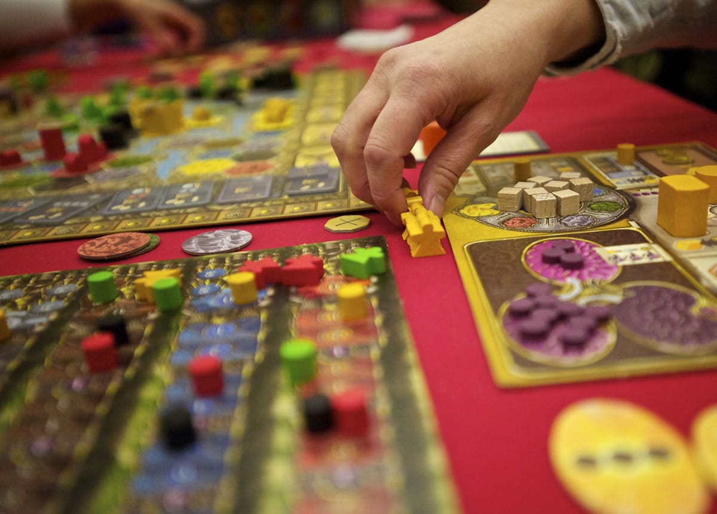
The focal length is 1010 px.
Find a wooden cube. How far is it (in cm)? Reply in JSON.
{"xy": [683, 205], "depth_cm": 37.1}
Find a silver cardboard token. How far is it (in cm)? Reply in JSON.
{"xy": [216, 242], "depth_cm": 41.9}
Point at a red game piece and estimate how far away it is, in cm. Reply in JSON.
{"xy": [351, 412], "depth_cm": 29.6}
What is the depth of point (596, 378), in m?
0.309
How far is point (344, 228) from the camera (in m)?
0.424
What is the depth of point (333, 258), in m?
0.391
